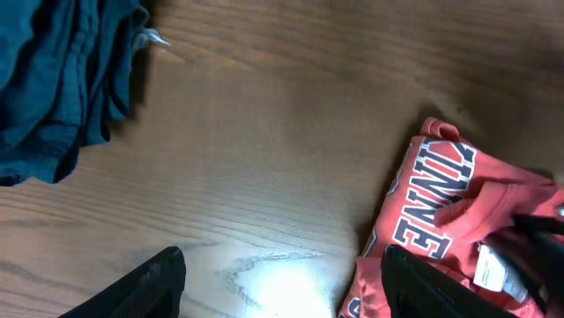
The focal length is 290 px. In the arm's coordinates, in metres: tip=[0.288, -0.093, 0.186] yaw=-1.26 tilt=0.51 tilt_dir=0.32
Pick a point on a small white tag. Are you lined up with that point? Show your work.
Small white tag: at (154, 38)
Spot straight below the gripper: (284, 203)
Error right in the picture ≈ -0.138 m
Error up in the picture ≈ 0.169 m
Picture right, in the arm's axes = (cos(yaw), sin(yaw)) = (cos(-1.26), sin(-1.26)) = (0.306, -0.952)
Picture up, in the arm's axes = (-sin(yaw), cos(yaw)) = (0.952, 0.306)
Move = error right × picture right + error up × picture up = -0.138 × (0.306, -0.952) + 0.169 × (0.952, 0.306) = (0.119, 0.183) m
Target = tip + move = (0.288, -0.093) + (0.119, 0.183) = (0.407, 0.090) m
Distance to move = √(0.119² + 0.183²) = 0.218 m
Lined up (within 0.02 m)? 0.218 ≥ 0.02, so no
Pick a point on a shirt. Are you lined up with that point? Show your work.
Shirt: at (441, 212)
Spot straight below the gripper: (284, 203)
Error right in the picture ≈ 0.125 m
Error up in the picture ≈ 0.001 m
Picture right, in the arm's axes = (cos(yaw), sin(yaw)) = (cos(-1.26), sin(-1.26)) = (0.306, -0.952)
Picture up, in the arm's axes = (-sin(yaw), cos(yaw)) = (0.952, 0.306)
Move = error right × picture right + error up × picture up = 0.125 × (0.306, -0.952) + 0.001 × (0.952, 0.306) = (0.039, -0.119) m
Target = tip + move = (0.288, -0.093) + (0.039, -0.119) = (0.327, -0.212) m
Distance to move = √(0.039² + (-0.119)²) = 0.125 m
Lined up (within 0.02 m)? 0.125 ≥ 0.02, so no
